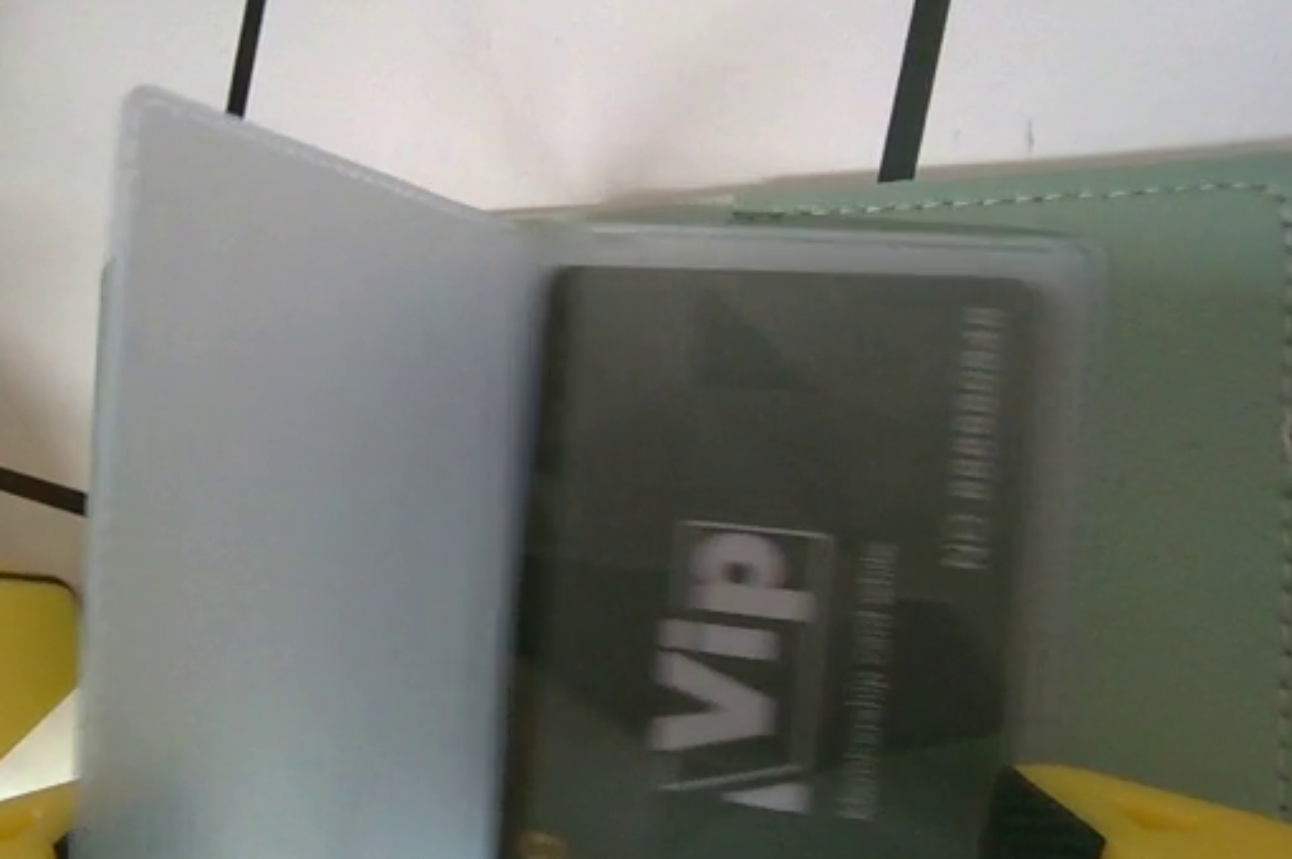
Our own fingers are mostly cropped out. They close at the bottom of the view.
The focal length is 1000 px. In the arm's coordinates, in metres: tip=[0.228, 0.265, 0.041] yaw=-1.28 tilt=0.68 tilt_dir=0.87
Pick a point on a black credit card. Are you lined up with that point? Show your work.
Black credit card: at (780, 650)
Where the gripper would land if lowered straight down: (648, 777)
Error right in the picture ≈ 0.015 m
Error up in the picture ≈ 0.015 m
Picture right, in the arm's axes = (cos(yaw), sin(yaw)) = (cos(-1.28), sin(-1.28)) = (0.287, -0.958)
Picture up, in the arm's axes = (-sin(yaw), cos(yaw)) = (0.958, 0.287)
Move = error right × picture right + error up × picture up = 0.015 × (0.287, -0.958) + 0.015 × (0.958, 0.287) = (0.019, -0.010) m
Target = tip + move = (0.228, 0.265) + (0.019, -0.010) = (0.247, 0.255) m
Length of the move = √(0.019² + (-0.010)²) = 0.021 m
Lined up (within 0.02 m)? 0.021 ≥ 0.02, so no
